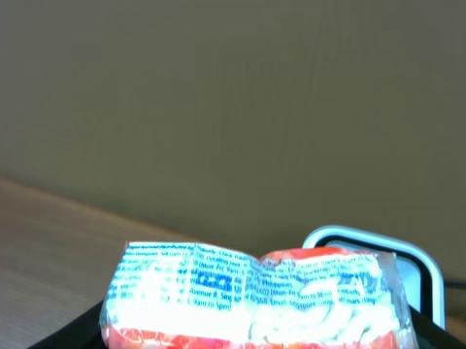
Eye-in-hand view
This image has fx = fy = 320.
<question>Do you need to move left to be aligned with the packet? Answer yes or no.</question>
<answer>yes</answer>
